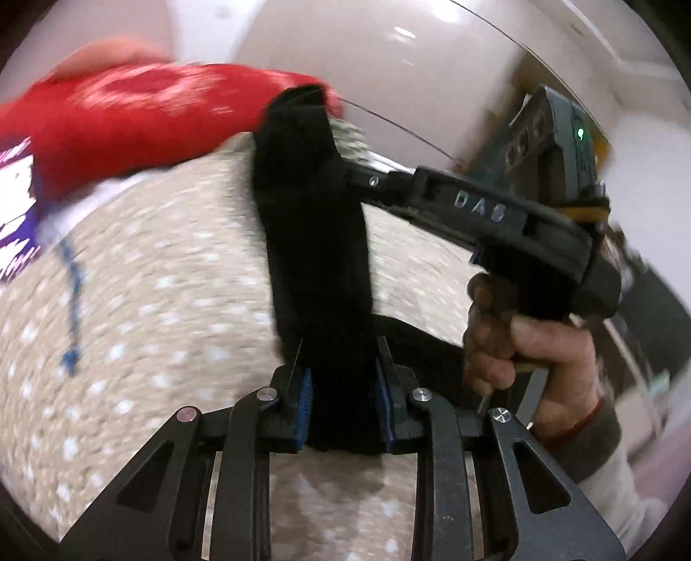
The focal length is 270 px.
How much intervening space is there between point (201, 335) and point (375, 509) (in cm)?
21.6

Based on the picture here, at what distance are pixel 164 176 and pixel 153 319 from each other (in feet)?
0.99

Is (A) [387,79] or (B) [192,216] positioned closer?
(B) [192,216]

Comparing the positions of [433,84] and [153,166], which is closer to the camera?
[153,166]

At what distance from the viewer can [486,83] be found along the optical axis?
1471 mm

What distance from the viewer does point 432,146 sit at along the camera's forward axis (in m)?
1.88

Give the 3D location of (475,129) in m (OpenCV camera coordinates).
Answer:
(1.095, -1.263, 1.727)

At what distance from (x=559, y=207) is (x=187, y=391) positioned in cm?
26.5

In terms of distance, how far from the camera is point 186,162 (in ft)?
1.39

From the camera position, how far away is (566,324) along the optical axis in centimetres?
8.8

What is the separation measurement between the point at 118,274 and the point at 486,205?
1.025 feet

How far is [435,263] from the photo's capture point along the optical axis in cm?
56.1

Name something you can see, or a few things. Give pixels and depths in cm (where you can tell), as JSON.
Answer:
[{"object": "black pants", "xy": [311, 225]}, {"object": "spotted quilt", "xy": [151, 302], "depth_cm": 21.0}]

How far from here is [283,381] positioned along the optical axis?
88mm

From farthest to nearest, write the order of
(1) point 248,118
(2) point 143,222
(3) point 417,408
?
(1) point 248,118, (2) point 143,222, (3) point 417,408

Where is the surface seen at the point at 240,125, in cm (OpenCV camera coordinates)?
(-23.9, -37.1, 51.6)

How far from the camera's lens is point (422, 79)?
1551mm

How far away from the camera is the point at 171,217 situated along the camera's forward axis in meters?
0.30
